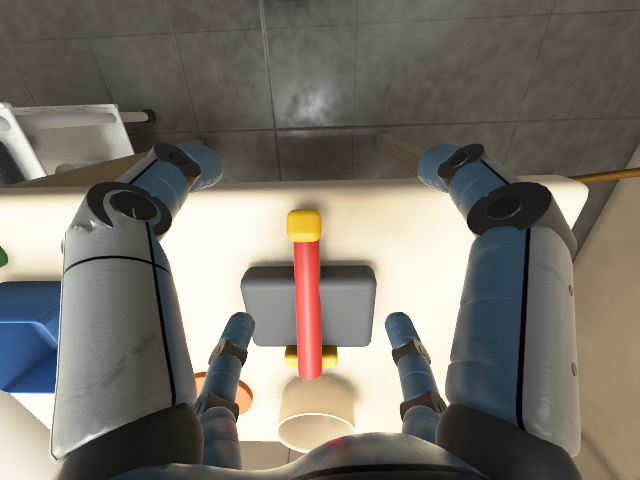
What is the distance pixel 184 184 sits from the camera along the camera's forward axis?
3.21 inches

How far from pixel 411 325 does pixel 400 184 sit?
5.42 inches

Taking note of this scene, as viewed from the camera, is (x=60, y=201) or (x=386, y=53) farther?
(x=386, y=53)

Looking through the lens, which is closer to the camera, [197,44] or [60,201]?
[60,201]

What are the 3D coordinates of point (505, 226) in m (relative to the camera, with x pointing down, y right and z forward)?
(-0.003, 0.042, 0.056)

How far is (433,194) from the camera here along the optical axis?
0.753ft

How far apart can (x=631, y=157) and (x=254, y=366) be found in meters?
1.523

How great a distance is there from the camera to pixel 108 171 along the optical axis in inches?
21.42

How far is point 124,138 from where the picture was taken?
78.8 centimetres

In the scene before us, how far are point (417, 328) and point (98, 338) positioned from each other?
12.95 inches

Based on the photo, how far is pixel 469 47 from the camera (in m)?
0.804

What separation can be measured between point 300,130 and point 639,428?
173.3 centimetres

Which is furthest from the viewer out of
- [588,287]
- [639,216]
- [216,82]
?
[588,287]

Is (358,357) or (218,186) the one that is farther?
(358,357)

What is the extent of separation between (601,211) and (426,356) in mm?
1488

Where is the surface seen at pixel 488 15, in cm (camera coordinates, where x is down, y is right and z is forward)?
(-70.3, 52.8, 76.5)

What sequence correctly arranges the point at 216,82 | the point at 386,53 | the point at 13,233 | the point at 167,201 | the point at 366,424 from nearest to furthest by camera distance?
the point at 167,201
the point at 13,233
the point at 366,424
the point at 386,53
the point at 216,82

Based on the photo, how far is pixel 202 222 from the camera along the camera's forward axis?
0.248 metres

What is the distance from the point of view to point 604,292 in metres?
1.050

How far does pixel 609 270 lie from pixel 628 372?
15.83 inches

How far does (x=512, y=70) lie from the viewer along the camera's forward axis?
83.0cm

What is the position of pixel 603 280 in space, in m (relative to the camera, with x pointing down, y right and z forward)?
(0.175, 1.223, 1.053)

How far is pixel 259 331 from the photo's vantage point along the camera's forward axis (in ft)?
0.889
